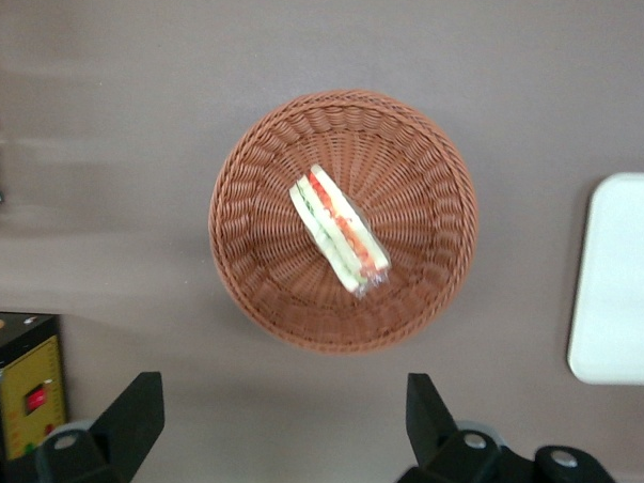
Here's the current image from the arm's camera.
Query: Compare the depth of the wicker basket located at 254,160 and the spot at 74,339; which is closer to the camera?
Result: The wicker basket located at 254,160.
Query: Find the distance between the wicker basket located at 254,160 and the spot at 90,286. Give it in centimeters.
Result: 27.8 cm.
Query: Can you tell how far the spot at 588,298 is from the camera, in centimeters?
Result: 52.0 cm.
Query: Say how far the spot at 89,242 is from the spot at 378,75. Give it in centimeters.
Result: 40.9 cm.
